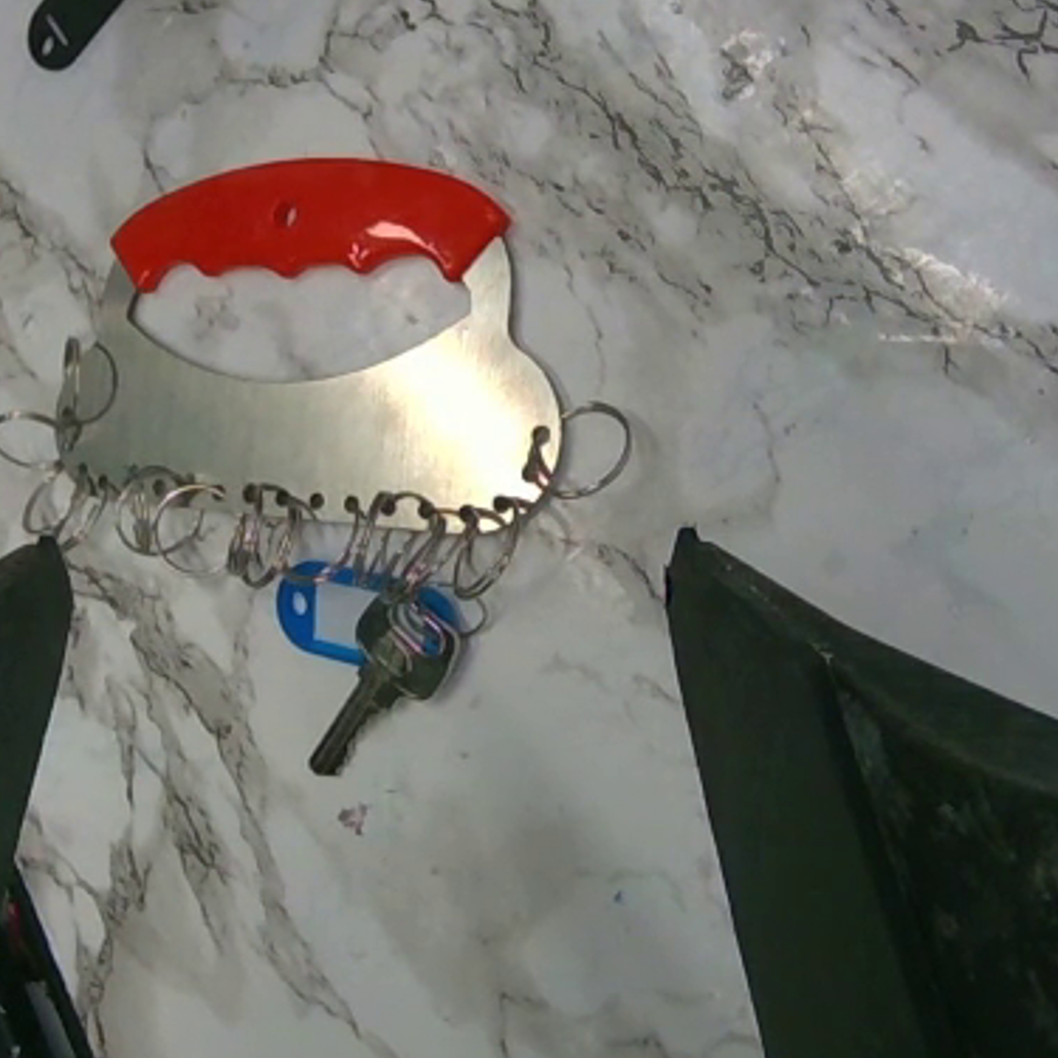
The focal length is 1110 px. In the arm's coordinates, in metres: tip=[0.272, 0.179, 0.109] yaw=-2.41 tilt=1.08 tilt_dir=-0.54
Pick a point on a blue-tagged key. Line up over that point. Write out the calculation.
Blue-tagged key: at (371, 655)
Spot straight below the gripper: (603, 570)
Gap right in the picture ≈ -0.056 m
Gap up in the picture ≈ -0.019 m
Picture right, in the arm's axes = (cos(yaw), sin(yaw)) = (cos(-2.41), sin(-2.41)) = (-0.744, -0.668)
Picture up, in the arm's axes = (-sin(yaw), cos(yaw)) = (0.668, -0.744)
Move = gap right × picture right + gap up × picture up = -0.056 × (-0.744, -0.668) + (-0.019) × (0.668, -0.744) = (0.029, 0.052) m
Goal = tip + move = (0.272, 0.179) + (0.029, 0.052) = (0.301, 0.231) m
Length of the move = √(0.029² + 0.052²) = 0.060 m
Already lined up (within 0.02 m)? 0.060 ≥ 0.02, so no
